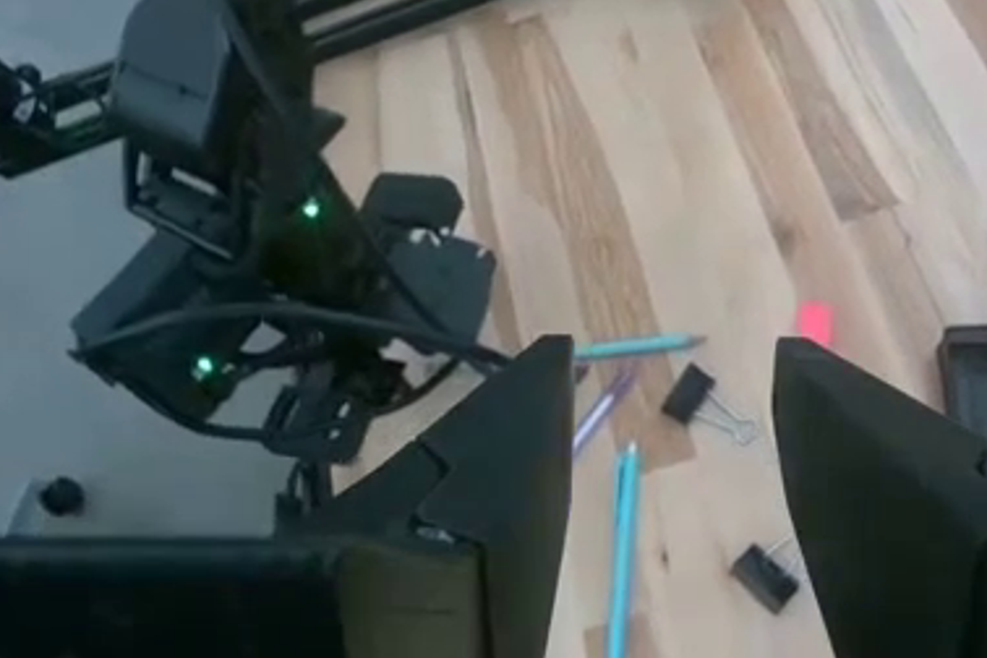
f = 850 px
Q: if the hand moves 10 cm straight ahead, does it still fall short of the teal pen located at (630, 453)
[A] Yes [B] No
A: [A] Yes
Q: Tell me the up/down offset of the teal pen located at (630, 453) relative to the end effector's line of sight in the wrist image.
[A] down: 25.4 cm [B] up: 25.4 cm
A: [A] down: 25.4 cm
